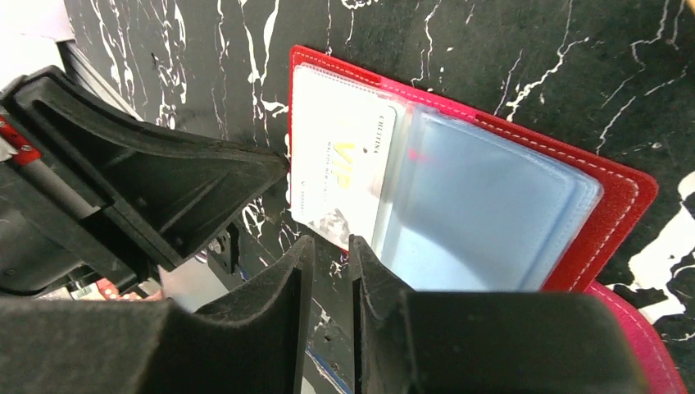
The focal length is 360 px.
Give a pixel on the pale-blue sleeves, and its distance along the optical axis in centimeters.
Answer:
[484, 213], 13.1 centimeters

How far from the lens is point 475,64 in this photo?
0.124 meters

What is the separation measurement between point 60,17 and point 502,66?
56.8 cm

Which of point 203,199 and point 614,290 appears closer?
point 614,290

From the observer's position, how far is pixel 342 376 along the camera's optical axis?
0.292 meters

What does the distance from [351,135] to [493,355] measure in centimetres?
14.2

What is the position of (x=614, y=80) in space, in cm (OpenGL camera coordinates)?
(7.5, 3.4, -9.9)

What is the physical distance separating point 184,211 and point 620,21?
18.8 cm

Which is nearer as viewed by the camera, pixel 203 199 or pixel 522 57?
pixel 522 57

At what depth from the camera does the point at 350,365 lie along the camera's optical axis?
0.905 ft

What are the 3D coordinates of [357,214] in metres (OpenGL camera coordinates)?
(0.005, -0.007, -0.183)

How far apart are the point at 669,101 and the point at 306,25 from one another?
0.468 ft

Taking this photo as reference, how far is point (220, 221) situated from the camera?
0.200 metres

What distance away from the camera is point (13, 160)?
5.11 inches

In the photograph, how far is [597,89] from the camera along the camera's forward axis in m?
0.103

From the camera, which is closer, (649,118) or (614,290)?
(649,118)

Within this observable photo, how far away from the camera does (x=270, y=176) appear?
208 mm

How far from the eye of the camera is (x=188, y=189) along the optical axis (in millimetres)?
184
